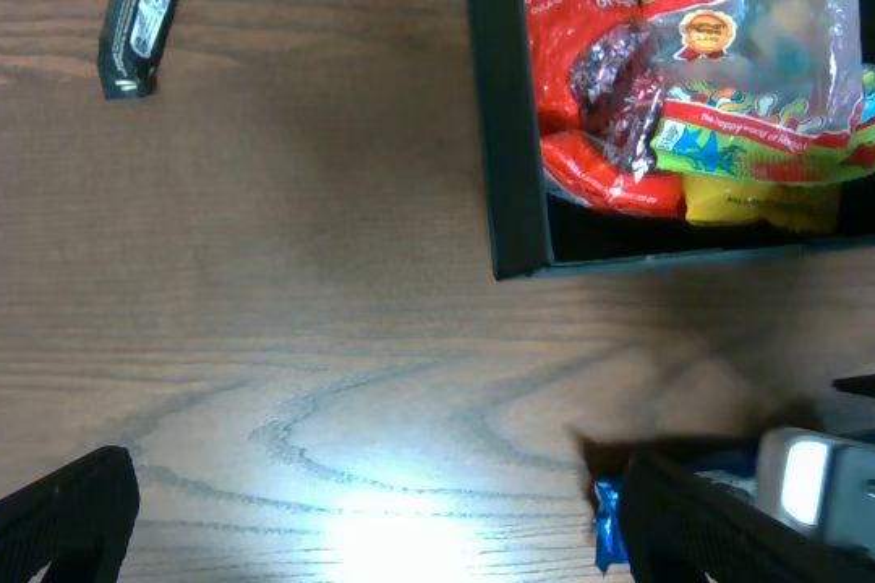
The lateral and vertical move bringing the gripper in line with the Oreo packet at 133,38 is 5.1 in left and 2.8 in up.
The remaining forward travel before the fingers are even with the bright light glare at 807,454 is 2.2 in.
The lateral correction needed for the bright light glare at 807,454 is to the right.
The fingertips would come level with the Oreo packet at 133,38 after a forward move of 9.5 in.
